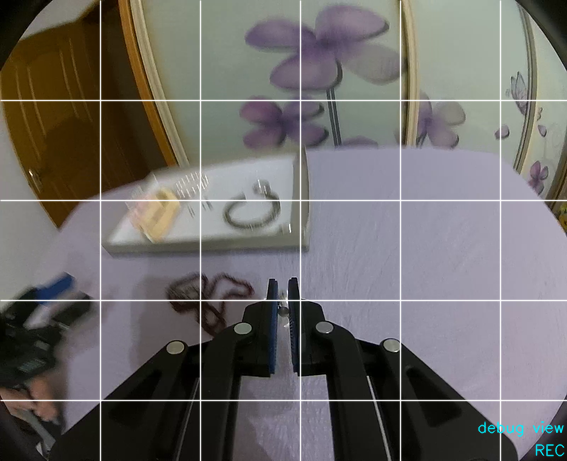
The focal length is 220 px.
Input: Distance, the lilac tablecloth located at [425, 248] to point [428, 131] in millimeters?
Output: Roughly 715 mm.
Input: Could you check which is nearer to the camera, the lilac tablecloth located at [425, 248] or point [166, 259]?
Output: The lilac tablecloth located at [425, 248].
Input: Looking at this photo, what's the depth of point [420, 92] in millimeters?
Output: Roughly 523 mm.
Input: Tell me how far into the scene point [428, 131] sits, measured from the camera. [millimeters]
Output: Roughly 625 mm.
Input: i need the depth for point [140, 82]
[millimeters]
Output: Roughly 486 mm.
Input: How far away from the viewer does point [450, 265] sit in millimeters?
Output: Roughly 161 mm.
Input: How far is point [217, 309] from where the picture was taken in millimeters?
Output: Roughly 174 mm.
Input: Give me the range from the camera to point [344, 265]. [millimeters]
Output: Roughly 189 mm.
